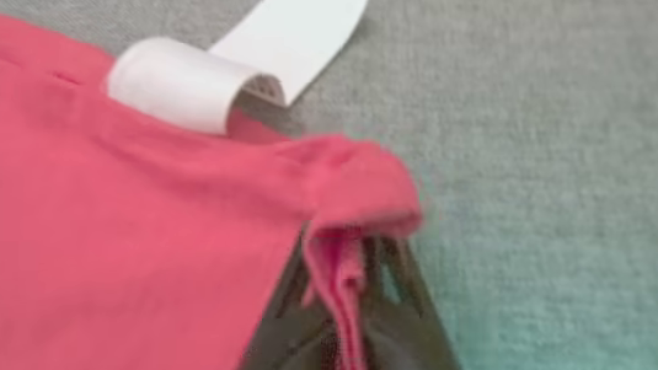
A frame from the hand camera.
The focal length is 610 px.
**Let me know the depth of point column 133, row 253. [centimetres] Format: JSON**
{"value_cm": 11.2}

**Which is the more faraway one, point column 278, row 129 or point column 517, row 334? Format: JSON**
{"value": "point column 278, row 129"}

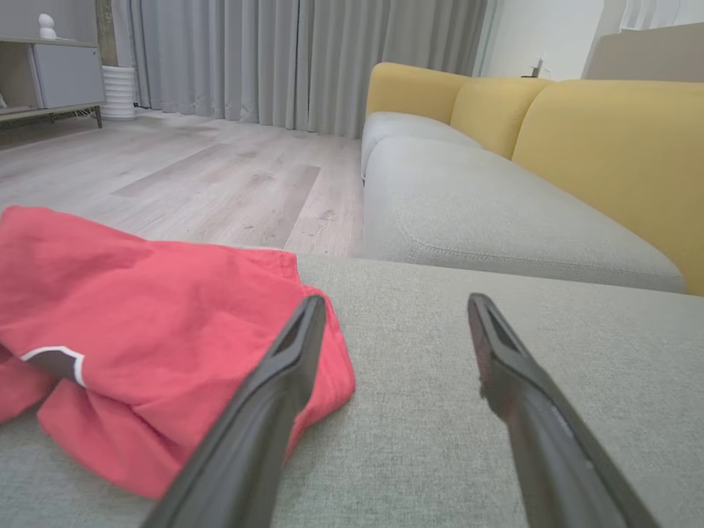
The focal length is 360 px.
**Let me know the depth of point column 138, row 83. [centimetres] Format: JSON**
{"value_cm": 329.8}

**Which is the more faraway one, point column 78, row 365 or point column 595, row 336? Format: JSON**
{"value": "point column 595, row 336"}

